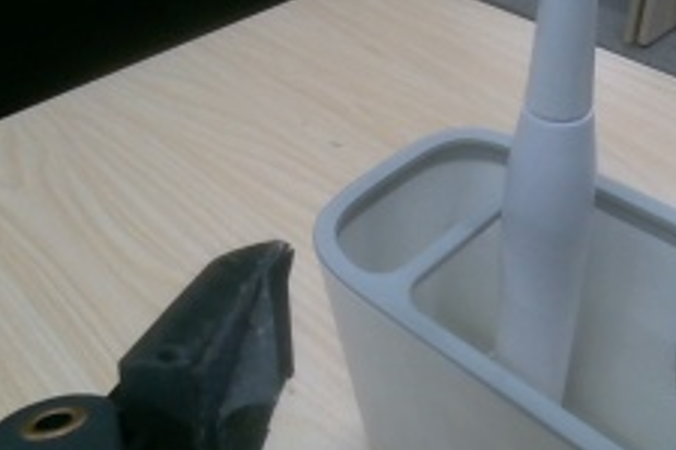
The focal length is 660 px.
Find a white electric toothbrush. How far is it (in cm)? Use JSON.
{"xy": [548, 205], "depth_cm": 15.9}
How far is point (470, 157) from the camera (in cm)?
21.2
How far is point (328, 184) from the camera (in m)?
0.372
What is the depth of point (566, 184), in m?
0.156
